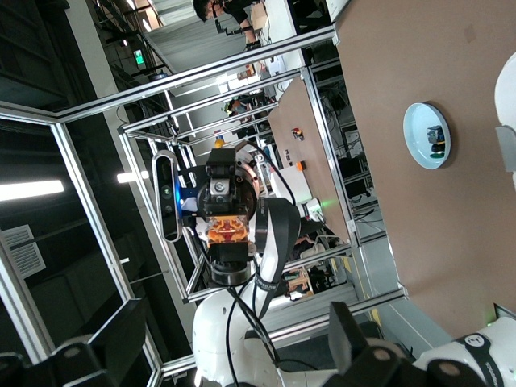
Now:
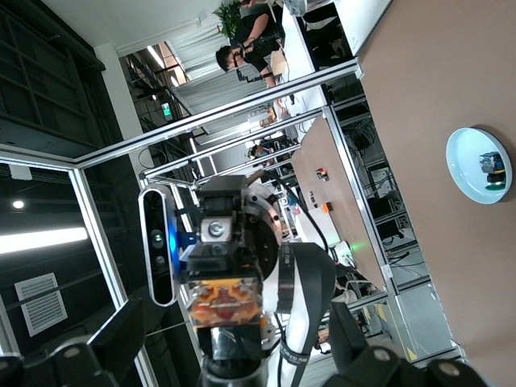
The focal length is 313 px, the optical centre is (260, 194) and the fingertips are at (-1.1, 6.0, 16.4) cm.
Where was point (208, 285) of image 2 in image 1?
[218, 219]
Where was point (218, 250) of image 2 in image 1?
[220, 200]
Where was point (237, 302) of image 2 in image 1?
[234, 229]
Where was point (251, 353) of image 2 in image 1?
[242, 258]
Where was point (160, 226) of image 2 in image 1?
[168, 183]
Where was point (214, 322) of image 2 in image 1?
[221, 240]
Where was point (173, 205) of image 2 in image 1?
[176, 167]
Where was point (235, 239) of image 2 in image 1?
[231, 193]
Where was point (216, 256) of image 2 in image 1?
[222, 203]
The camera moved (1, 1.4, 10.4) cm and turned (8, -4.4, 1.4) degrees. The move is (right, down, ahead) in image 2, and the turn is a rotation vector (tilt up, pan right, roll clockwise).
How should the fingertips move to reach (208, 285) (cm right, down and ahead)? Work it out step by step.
Same point in image 1: (218, 219)
Lens distortion: small
Without the rotation = (218, 219) rotated by (-8, 4.4, -1.4) degrees = (243, 264)
Parallax in x = 243 - 208 = 35 px
Pixels from centre = 243 - 260 = -17 px
Depth = (focal length × move right - pixels from centre × move ahead) / parallax = (313 × 1 - (-17) × 10.4) / 35 = (313 - (-176.8)) / 35 = 489.8 / 35 = 14.0 cm
Right of the camera = (x - centre x) × depth / focal length = (208 - 260) × 14.0 / 313 = -2.3 cm
Down from the camera = (y - centre y) × depth / focal length = (285 - 194) × 14.0 / 313 = 4.1 cm
From the fingertips = (right, down, depth) - fingertips = (-2.3, 4.1, 14.0) - (-1.1, 6.0, 16.4) = (-1.2, -1.9, -2.4) cm
Would closing now pinch that exact spot? no
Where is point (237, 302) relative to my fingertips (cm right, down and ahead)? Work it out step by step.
Same point in image 1: (234, 229)
Lens distortion: small
Without the rotation = (234, 229) rotated by (-8, 4.4, -1.4) degrees = (259, 274)
Parallax in y = 274 - 302 = -28 px
Pixels from centre = 274 - 194 = 80 px
Depth = (focal length × move down - pixels from centre × move ahead) / parallax = (313 × 1.4 - 80 × 10.4) / (-28) = (438.2 - 832) / (-28) = -393.8 / (-28) = 14.1 cm
Right of the camera = (x - centre x) × depth / focal length = (237 - 260) × 14.1 / 313 = -1.0 cm
Down from the camera = (y - centre y) × depth / focal length = (302 - 194) × 14.1 / 313 = 4.9 cm
From the fingertips = (right, down, depth) - fingertips = (-1.0, 4.9, 14.1) - (-1.1, 6.0, 16.4) = (0.1, -1.1, -2.3) cm
Would closing now pinch that exact spot? maybe
